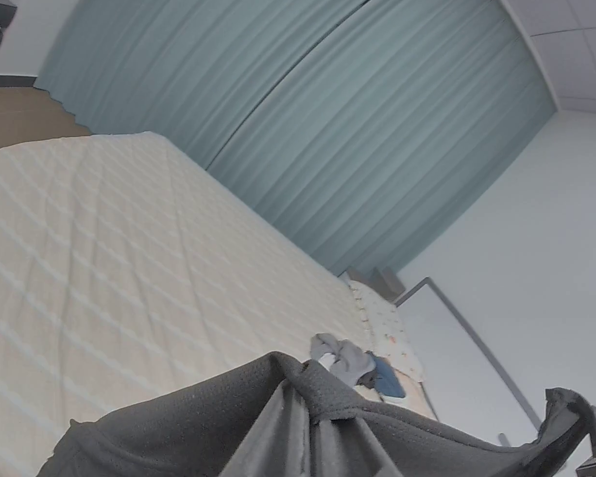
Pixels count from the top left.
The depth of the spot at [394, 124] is 159 centimetres.
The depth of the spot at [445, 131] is 161 centimetres.
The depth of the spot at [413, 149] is 166 centimetres.
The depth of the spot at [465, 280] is 149 centimetres.
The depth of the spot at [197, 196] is 108 centimetres.
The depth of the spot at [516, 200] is 148 centimetres.
